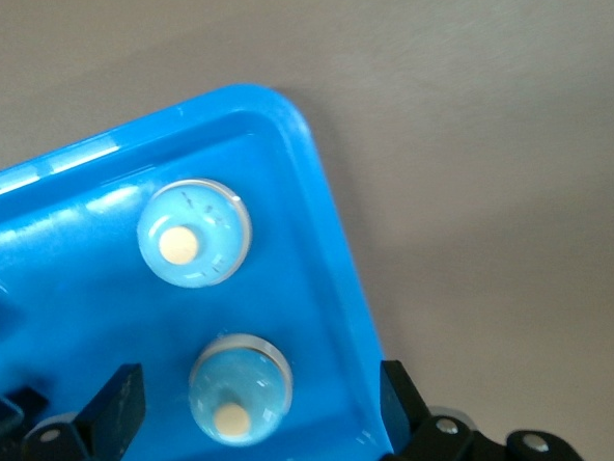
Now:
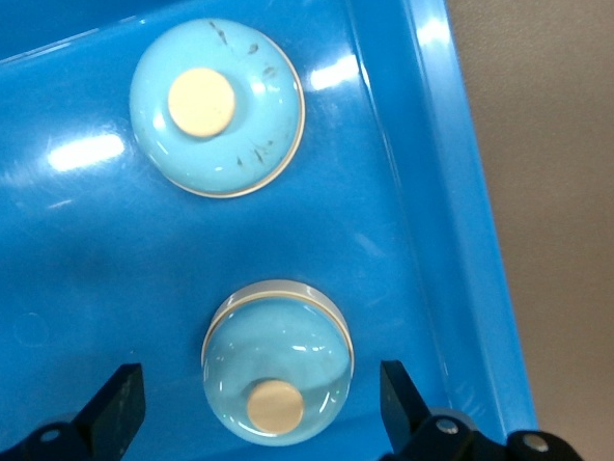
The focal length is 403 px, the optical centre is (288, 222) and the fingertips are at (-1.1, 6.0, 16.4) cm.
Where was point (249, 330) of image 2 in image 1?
[217, 370]
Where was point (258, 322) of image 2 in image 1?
[223, 365]
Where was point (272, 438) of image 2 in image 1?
[231, 441]
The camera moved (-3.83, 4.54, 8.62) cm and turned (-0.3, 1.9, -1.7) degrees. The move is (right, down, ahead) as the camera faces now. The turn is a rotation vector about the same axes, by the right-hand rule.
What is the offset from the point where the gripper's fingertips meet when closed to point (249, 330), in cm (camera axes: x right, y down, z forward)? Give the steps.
Same point in image 1: (217, 370)
Lens distortion: small
Without the rotation = (217, 370) rotated by (0.3, -1.9, 1.7) degrees = (199, 366)
Shift in x = 199 - 249 = -50 px
Pixels from centre = 199 - 288 = -89 px
Depth = (focal length * move right - pixels from centre * move ahead) / shift = (403 * (-3.83) - (-89) * 8.62) / (-50) = (-1543.49 - (-767.18)) / (-50) = -776.31 / (-50) = 15.5 cm
Right of the camera = (x - centre x) * depth / focal length = (249 - 288) * 15.5 / 403 = -1.5 cm
Down from the camera = (y - centre y) * depth / focal length = (330 - 222) * 15.5 / 403 = 4.2 cm
Offset = (right, down, depth) - fingertips = (-1.5, 4.2, 15.5) - (-1.1, 6.0, 16.4) = (-0.4, -1.8, -0.9) cm
If I closed now, would that point be between the fingertips? no
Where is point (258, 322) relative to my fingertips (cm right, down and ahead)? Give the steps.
Same point in image 1: (223, 365)
Lens distortion: small
Without the rotation = (223, 365) rotated by (0.3, -1.9, 1.7) degrees = (205, 361)
Shift in x = 205 - 258 = -53 px
Pixels from centre = 205 - 288 = -83 px
Depth = (focal length * move right - pixels from centre * move ahead) / shift = (403 * (-3.83) - (-83) * 8.62) / (-53) = (-1543.49 - (-715.46)) / (-53) = -828.03 / (-53) = 15.6 cm
Right of the camera = (x - centre x) * depth / focal length = (258 - 288) * 15.6 / 403 = -1.2 cm
Down from the camera = (y - centre y) * depth / focal length = (322 - 222) * 15.6 / 403 = 3.9 cm
Offset = (right, down, depth) - fingertips = (-1.2, 3.9, 15.6) - (-1.1, 6.0, 16.4) = (-0.1, -2.1, -0.8) cm
If I closed now, would that point be between the fingertips? no
